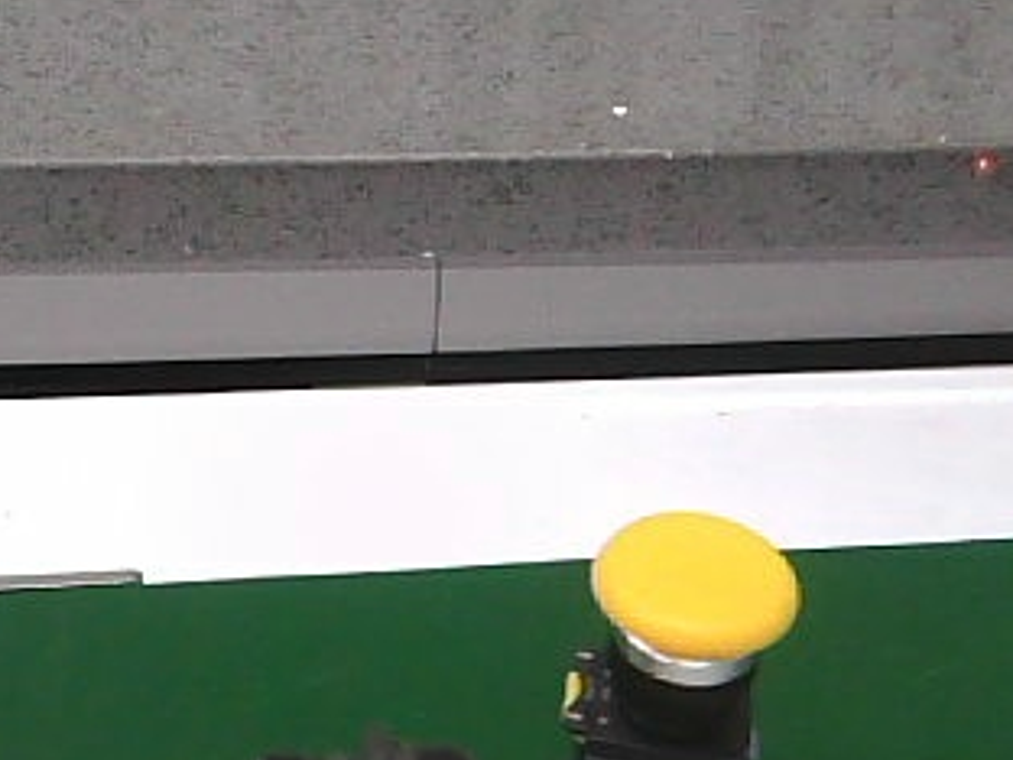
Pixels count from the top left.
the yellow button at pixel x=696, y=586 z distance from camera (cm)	31.5
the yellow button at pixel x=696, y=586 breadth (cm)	4.0
